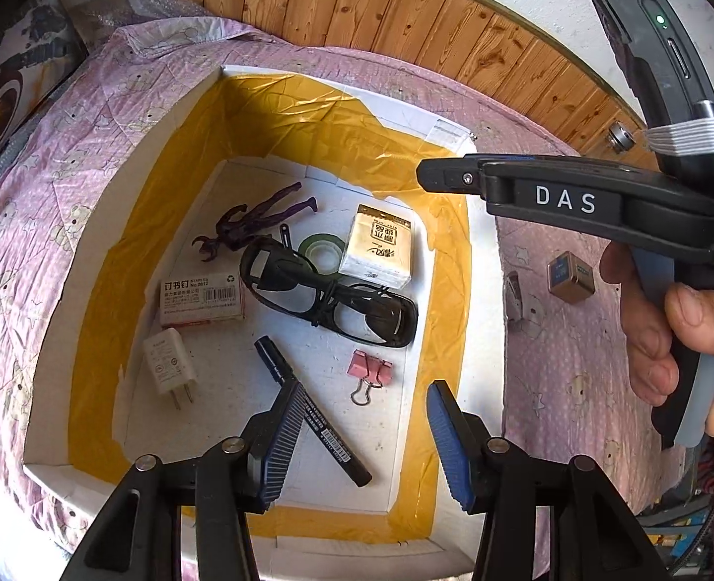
Q: distance from camera to the point at x=383, y=544? In mm, please. Digits only.
A: 118
Q: distance from camera to the point at x=566, y=279? In mm, please. Digits only.
A: 317
Q: distance from camera to the point at x=344, y=58? In mm, please. Digits only.
A: 460
Q: distance from camera to the point at x=312, y=253? In mm, please. Digits only.
A: 265
Q: distance from camera to the point at x=605, y=294? In mm, please. Digits only.
A: 386
